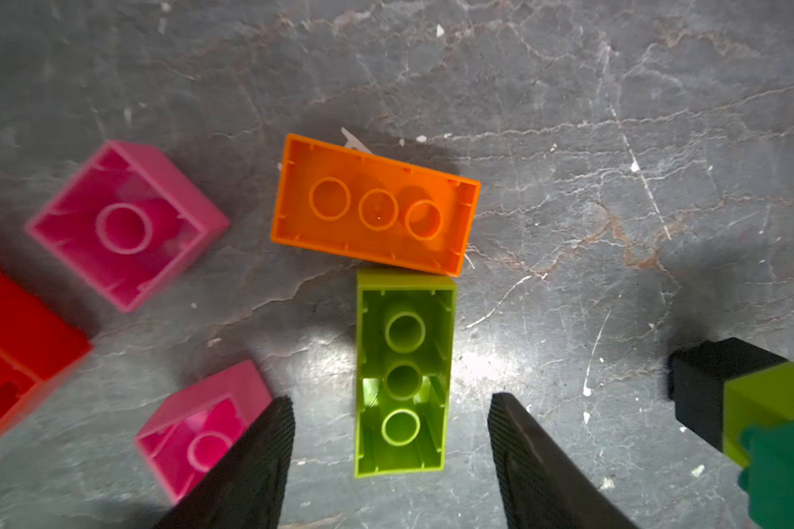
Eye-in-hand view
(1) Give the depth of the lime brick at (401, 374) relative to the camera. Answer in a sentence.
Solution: The range from the camera to the lime brick at (401, 374) is 0.108 meters.
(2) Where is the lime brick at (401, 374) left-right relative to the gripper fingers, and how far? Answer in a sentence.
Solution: The TCP must translate sideways to align with the lime brick at (401, 374), by 0.003 meters right.
